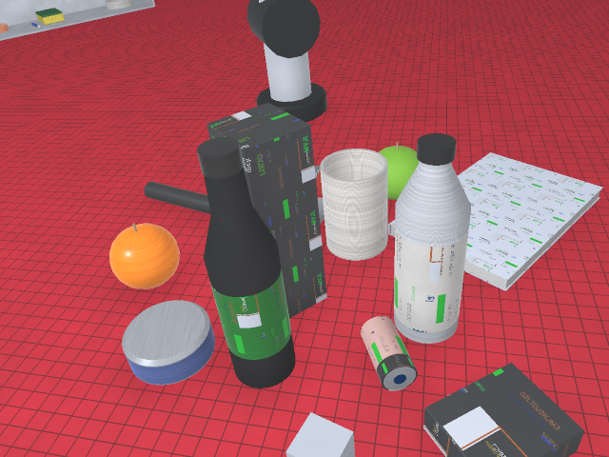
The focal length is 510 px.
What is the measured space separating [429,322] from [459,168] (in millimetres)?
346

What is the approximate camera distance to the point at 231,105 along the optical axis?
103.4 centimetres

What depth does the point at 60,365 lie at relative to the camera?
20.13 inches

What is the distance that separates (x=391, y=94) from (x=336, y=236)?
50.8 cm

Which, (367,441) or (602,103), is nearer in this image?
(367,441)

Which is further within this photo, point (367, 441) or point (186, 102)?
point (186, 102)

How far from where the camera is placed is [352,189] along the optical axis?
0.542 m

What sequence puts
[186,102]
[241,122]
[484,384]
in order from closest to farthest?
[484,384]
[241,122]
[186,102]

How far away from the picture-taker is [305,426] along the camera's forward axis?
38.8 centimetres

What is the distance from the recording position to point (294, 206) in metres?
0.465

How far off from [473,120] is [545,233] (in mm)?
348

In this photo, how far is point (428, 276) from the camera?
0.439 metres

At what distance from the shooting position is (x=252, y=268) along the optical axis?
385mm

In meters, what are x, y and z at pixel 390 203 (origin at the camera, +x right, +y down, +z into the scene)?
(0.117, -0.034, 0.690)

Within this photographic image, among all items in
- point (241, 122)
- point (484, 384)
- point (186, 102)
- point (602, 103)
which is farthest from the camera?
point (186, 102)

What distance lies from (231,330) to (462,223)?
212mm

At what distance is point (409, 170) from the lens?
650mm

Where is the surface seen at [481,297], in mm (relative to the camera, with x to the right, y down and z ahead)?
(186, 72, 531)

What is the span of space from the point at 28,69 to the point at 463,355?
4.617 feet

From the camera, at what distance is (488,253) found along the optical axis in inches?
22.09

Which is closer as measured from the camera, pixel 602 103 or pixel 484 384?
pixel 484 384

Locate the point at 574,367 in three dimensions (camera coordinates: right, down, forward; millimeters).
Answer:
(240, 123, 451)

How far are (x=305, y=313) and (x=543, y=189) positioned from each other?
1.167 ft
